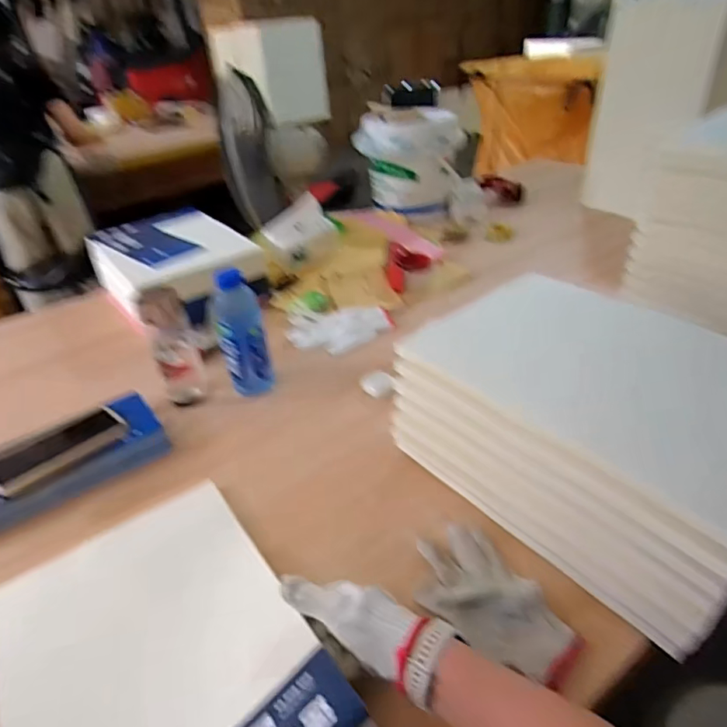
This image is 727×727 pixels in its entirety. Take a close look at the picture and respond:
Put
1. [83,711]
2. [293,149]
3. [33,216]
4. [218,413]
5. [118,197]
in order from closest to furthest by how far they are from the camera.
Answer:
[83,711], [218,413], [293,149], [33,216], [118,197]

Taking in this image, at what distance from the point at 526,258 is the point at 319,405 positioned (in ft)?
2.420

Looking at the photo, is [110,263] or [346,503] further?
[110,263]

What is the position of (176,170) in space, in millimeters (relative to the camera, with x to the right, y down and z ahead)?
(-890, -920, 2464)

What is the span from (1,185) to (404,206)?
157.1cm

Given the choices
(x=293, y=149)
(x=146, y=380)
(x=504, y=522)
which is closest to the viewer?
(x=504, y=522)

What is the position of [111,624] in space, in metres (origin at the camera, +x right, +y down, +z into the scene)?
(-0.245, 0.253, 0.502)

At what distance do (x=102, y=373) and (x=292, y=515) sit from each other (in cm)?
53.1

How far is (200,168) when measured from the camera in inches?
98.48

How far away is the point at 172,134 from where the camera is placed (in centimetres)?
252.5

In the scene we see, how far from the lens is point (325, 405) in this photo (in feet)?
2.636

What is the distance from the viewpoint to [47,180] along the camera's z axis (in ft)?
6.543

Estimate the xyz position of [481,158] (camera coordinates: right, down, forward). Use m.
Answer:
(0.589, -1.022, 2.572)

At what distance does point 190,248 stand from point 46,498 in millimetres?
587

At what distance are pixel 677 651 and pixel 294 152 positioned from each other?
1.344 metres

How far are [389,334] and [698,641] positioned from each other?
2.048ft

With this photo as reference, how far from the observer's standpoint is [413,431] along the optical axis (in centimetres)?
63.7

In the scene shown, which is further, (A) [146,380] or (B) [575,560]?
(A) [146,380]

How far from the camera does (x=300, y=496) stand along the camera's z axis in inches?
24.90

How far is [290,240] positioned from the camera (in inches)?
44.80

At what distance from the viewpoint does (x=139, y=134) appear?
2403 mm

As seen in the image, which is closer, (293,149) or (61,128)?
(293,149)

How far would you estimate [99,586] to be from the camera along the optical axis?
21.20 inches
